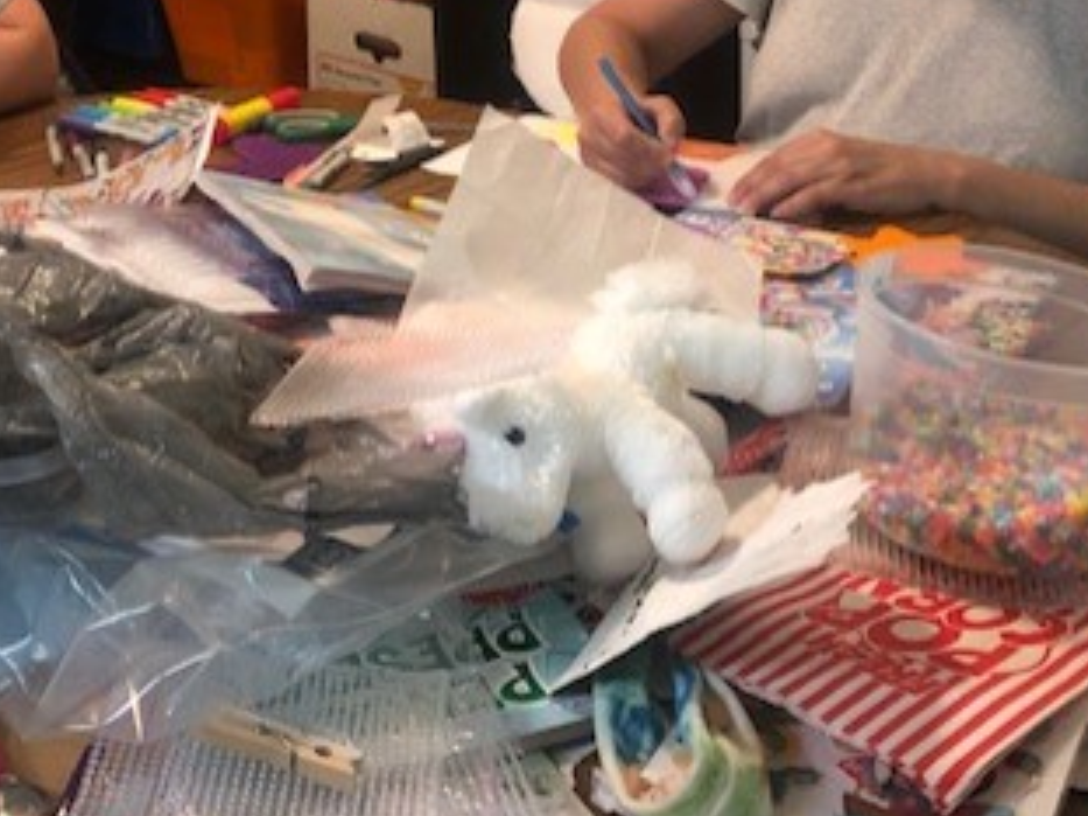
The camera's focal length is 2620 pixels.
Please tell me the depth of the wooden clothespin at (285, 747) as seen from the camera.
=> 42.0 inches
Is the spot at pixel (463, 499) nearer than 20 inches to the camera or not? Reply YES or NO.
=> NO
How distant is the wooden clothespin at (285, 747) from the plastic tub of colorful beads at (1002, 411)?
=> 14.0 inches
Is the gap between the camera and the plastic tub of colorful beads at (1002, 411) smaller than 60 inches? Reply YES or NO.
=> YES
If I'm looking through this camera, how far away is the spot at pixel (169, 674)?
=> 42.8 inches
